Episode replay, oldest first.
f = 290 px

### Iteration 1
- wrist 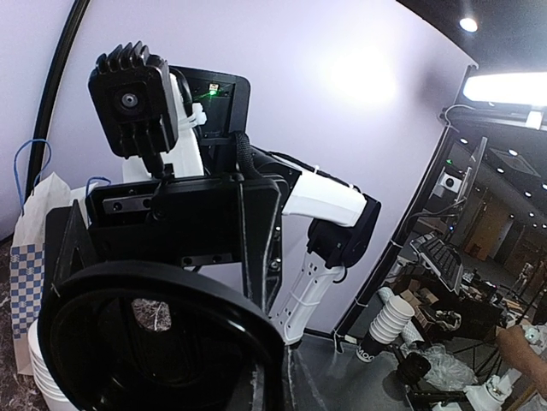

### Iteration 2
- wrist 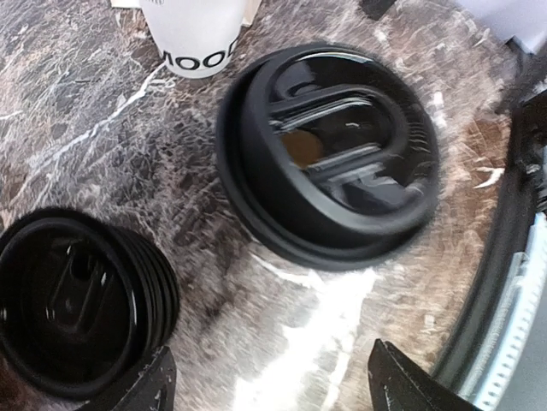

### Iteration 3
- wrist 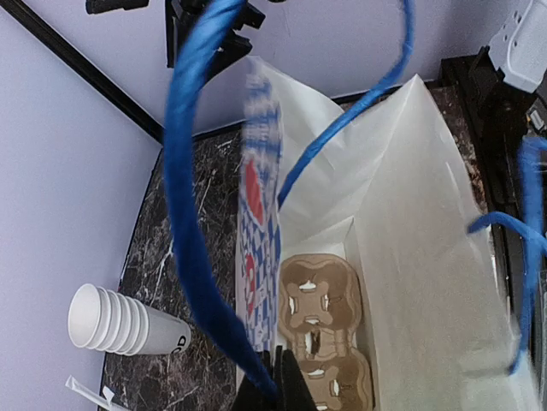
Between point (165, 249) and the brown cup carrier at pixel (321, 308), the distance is 36.0 centimeters.
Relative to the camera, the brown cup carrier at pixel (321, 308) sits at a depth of 34.3 centimeters.
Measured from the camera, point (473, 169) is 34.6 centimeters away.
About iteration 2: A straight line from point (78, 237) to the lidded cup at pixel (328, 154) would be 11.0 centimeters long.
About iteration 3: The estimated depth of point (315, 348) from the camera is 32.1 centimeters.
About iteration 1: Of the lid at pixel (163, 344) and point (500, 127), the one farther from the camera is point (500, 127).
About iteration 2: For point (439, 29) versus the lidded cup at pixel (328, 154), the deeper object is point (439, 29).
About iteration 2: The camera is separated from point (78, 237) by 11.2 centimeters.
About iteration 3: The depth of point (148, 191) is 69.6 centimeters.
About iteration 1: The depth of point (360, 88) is 62.2 centimeters.
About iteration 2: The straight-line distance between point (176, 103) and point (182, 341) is 17.5 centimeters.
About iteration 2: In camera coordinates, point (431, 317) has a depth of 20.6 centimeters.
